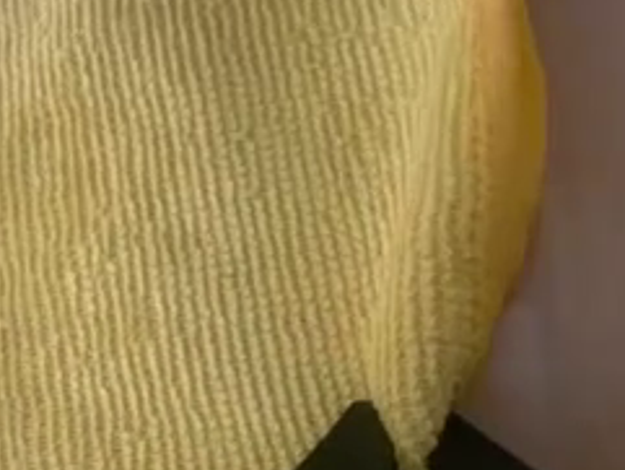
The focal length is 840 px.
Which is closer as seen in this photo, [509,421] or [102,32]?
[509,421]

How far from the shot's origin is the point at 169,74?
0.125 meters

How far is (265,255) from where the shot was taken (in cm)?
11.6

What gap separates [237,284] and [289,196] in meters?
0.014

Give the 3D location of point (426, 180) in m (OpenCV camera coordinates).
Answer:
(0.015, -0.007, 0.109)

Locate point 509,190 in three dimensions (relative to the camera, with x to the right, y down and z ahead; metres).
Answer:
(0.026, -0.006, 0.109)

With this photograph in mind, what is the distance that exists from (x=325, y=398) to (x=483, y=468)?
0.103 ft

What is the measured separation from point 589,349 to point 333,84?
0.050 meters

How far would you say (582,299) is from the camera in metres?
0.108

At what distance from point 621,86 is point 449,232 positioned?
34mm

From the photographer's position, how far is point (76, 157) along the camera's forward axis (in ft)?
0.410

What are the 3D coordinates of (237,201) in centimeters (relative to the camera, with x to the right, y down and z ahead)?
(-1.1, -0.5, 11.9)

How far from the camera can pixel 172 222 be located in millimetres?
120

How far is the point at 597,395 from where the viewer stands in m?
0.105

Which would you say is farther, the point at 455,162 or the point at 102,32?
the point at 102,32

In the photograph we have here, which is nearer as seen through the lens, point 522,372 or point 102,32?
point 522,372

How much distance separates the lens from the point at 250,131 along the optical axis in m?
0.121

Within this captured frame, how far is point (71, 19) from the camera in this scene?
13.0 cm

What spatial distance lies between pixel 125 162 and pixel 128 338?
26 millimetres

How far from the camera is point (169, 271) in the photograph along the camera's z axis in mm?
118

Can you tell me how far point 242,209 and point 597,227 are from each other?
1.89 inches
